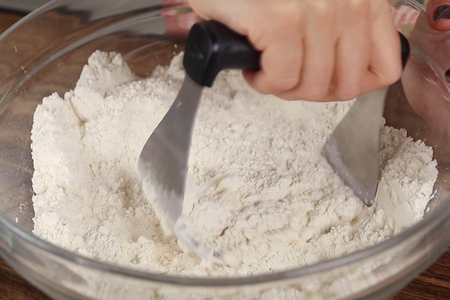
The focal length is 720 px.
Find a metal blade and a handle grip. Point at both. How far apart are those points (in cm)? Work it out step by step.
Metal blade: pixel (173, 165), depth ≈ 38.8 cm
Handle grip: pixel (228, 52), depth ≈ 33.4 cm
Offset in the image plane ≈ 6.1 cm
Depth offset = 38.8 − 33.4 = 5.4 cm
Straight-line distance = √(offset in the image plane² + depth offset²) = √(6.1² + 5.4²) = 8.1 cm
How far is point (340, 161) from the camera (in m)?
0.421
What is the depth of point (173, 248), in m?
0.387
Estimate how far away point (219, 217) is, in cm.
38.9
